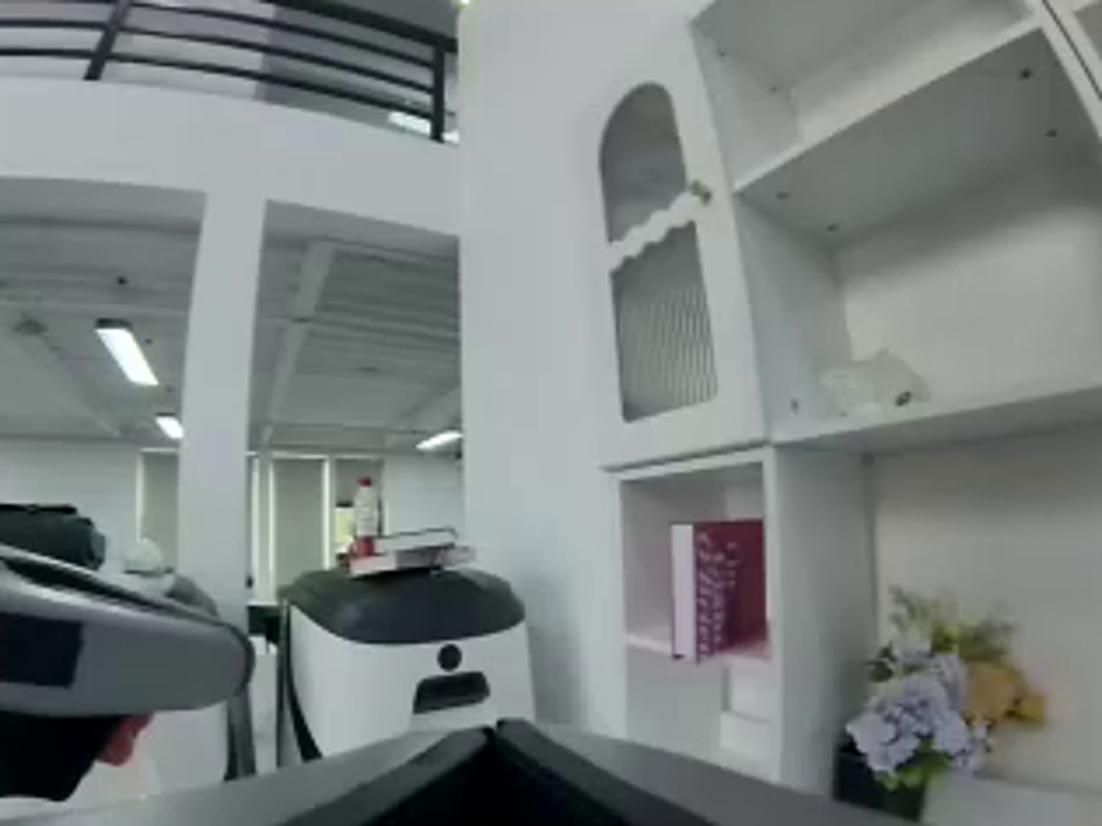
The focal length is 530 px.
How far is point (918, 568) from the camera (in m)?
0.58
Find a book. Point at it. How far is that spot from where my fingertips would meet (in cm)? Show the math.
Where the fingertips would meet: at (473, 723), depth ≈ 10.7 cm
Book: at (718, 589), depth ≈ 61.2 cm
Forward = object depth - fingertip depth = 61.2 - 10.7 = 50.5 cm
Right of the fingertips ≈ 26.6 cm
Down from the fingertips ≈ 8.8 cm
Total distance = √(forward² + right² + down²) = √(50.5² + 26.6² + 8.8²) = 57.8 cm
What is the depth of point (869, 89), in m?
0.60
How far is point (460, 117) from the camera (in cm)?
203.2
